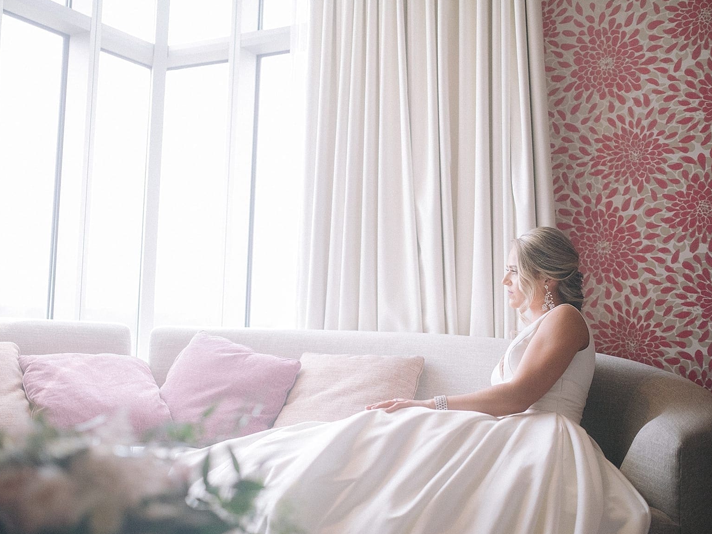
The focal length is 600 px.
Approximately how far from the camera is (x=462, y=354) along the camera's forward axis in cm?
229

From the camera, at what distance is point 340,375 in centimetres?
222

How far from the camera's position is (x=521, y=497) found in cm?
137

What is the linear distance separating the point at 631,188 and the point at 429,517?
5.38 feet

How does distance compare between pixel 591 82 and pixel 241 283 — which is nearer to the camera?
pixel 591 82

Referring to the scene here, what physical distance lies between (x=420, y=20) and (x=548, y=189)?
0.96m

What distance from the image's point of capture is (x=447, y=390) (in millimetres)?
2261

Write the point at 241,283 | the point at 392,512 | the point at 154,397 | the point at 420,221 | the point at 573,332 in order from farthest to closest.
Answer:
the point at 241,283, the point at 420,221, the point at 154,397, the point at 573,332, the point at 392,512

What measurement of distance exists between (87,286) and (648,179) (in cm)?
266

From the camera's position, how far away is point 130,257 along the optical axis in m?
3.22

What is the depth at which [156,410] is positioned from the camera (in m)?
2.20

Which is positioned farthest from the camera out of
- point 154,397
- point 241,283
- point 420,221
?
point 241,283

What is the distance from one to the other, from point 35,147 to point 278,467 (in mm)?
2301

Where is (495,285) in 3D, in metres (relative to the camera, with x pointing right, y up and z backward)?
(0.58, -0.08, -2.50)

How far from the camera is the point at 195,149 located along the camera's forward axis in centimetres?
326

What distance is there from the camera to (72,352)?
2325 mm

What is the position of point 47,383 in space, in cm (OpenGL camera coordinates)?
(-107, -40, -207)

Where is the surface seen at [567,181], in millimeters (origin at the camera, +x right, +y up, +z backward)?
(882, 359, -2509)

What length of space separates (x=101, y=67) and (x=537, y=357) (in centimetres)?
265

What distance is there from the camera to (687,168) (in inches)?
90.0

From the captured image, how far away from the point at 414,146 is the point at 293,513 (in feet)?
5.86

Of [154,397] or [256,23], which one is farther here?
[256,23]
